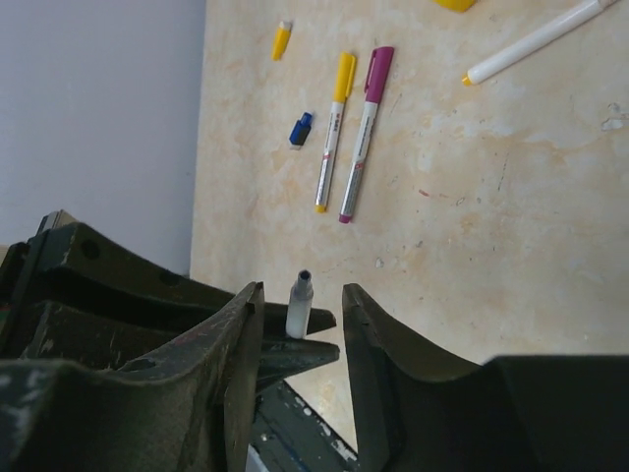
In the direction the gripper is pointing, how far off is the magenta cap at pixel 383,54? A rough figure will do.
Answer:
About 21 cm, forward only.
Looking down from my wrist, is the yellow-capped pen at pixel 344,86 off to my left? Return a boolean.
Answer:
False
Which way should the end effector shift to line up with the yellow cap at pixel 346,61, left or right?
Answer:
Right.
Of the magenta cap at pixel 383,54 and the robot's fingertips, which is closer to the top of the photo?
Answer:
The magenta cap at pixel 383,54 is closer to the top edge than the robot's fingertips.
